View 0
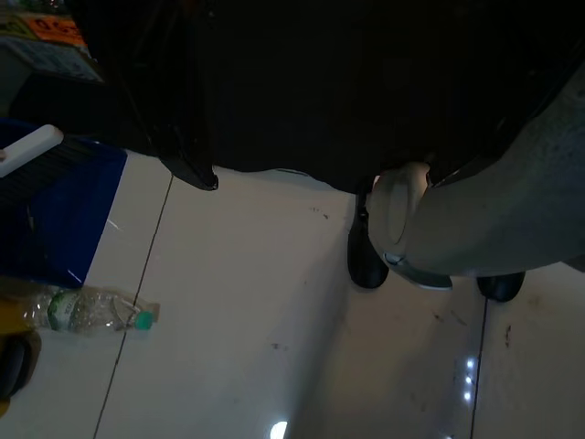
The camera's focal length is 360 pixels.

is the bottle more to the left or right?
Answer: left
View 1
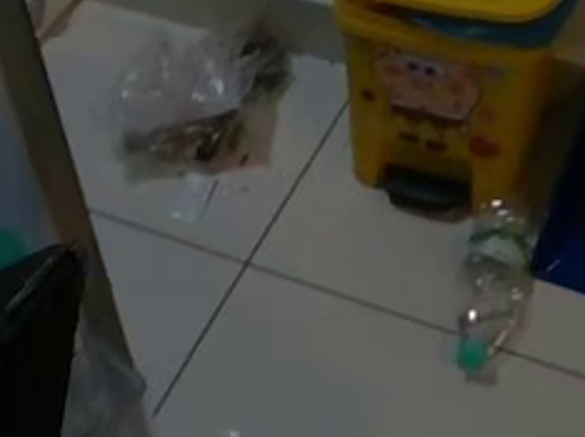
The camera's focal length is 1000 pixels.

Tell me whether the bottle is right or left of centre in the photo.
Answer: right
